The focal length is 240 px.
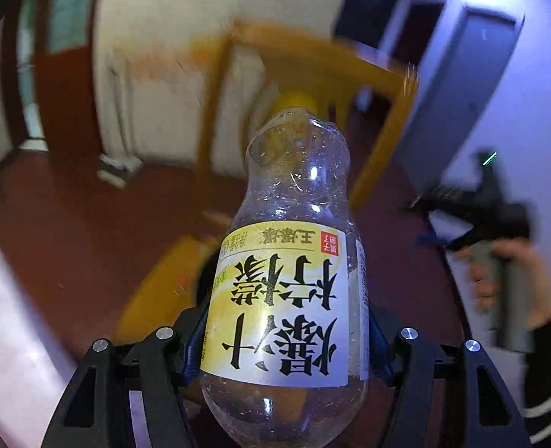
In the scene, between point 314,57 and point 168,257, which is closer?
point 314,57

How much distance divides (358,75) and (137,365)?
1.647ft

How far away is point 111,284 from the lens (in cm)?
86.8

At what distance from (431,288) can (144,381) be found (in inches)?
64.57

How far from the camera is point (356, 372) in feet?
0.23

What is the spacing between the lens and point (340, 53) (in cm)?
35.4

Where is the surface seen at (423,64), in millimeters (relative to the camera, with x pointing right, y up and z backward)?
(1522, 1689, -1671)

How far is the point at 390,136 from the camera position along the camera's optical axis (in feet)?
1.33

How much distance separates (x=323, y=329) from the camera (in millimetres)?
74

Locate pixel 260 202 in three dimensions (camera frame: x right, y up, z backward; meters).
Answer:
(-0.007, 0.010, -0.108)

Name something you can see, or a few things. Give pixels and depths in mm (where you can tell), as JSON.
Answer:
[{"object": "clear plastic drink bottle", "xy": [290, 273]}, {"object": "blurred yellow wooden chair", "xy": [363, 67], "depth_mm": 358}, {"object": "red-brown floor", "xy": [76, 216]}, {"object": "yellow-and-white label", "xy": [282, 307], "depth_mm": 77}]

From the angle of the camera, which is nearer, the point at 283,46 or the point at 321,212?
the point at 321,212

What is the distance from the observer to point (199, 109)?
1.19 m

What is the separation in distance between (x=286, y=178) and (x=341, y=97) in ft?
1.28

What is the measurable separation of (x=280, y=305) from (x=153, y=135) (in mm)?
1584

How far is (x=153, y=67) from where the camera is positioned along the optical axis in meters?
0.96

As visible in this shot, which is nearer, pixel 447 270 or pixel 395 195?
pixel 447 270

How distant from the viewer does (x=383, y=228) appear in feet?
4.98
